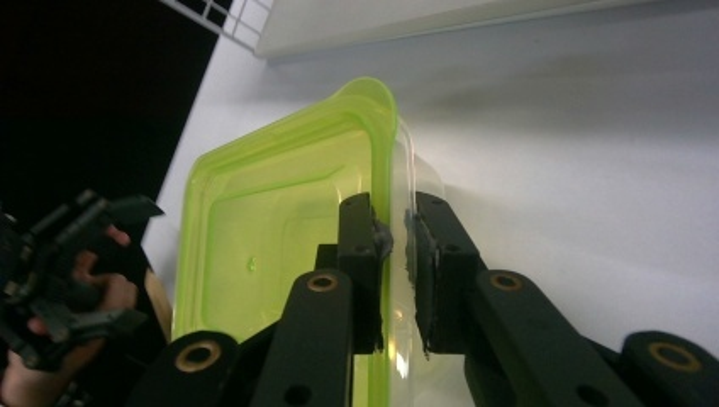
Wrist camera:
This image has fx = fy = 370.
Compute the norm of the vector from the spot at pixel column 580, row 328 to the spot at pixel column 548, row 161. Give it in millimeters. About 55 mm
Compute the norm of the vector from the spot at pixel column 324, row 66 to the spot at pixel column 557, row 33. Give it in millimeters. About 161 mm
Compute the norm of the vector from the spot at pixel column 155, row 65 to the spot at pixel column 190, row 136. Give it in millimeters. About 118 mm
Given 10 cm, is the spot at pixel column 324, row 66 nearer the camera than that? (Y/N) N
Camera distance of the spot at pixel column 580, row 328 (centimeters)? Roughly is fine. About 11 cm
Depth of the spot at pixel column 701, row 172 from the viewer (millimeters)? About 98 mm
